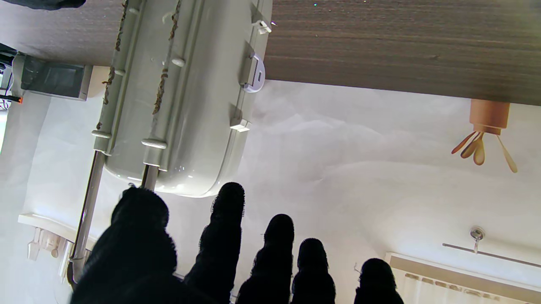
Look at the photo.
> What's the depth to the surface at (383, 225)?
45.8 cm
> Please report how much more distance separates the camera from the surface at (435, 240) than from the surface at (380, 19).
11.0 cm
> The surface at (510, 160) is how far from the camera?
41.8 cm
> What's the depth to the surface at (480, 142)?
43.6 cm
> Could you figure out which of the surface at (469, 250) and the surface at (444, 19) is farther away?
The surface at (469, 250)
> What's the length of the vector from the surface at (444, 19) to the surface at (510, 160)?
30.9 cm
